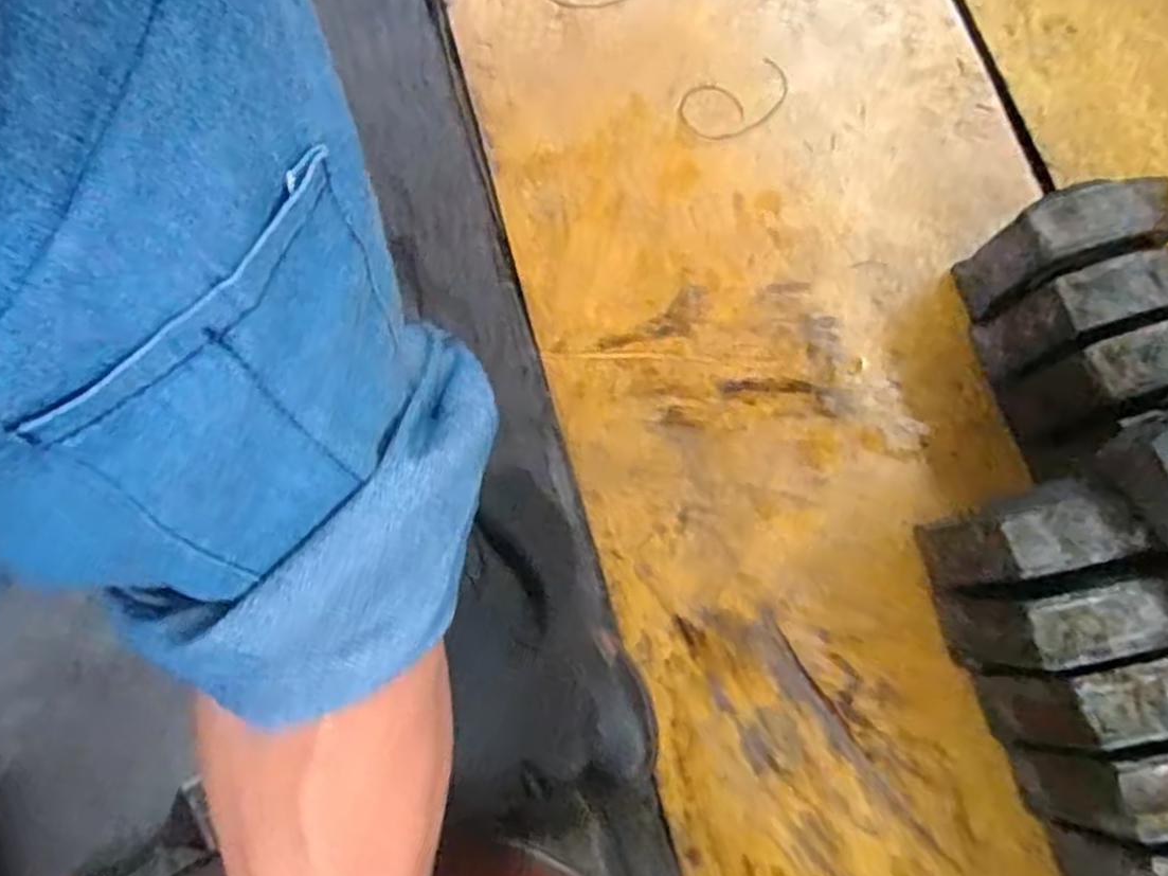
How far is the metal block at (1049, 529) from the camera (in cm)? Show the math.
Endpoints: (924, 566), (1131, 514)
Real span ≈ 21.3 cm
Span in pixels = √((1131 − 924)² + (566 − 514)²) = 213 px
Focal length ≈ 820 px
Depth = focal length × real span / span in pixels = 820 × 21.3 / 213 = 82.0 cm
